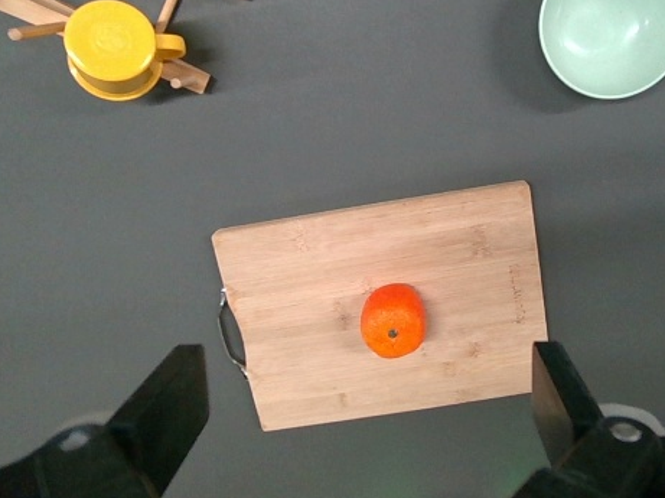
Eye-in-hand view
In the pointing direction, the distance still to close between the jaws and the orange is 36.3 centimetres.
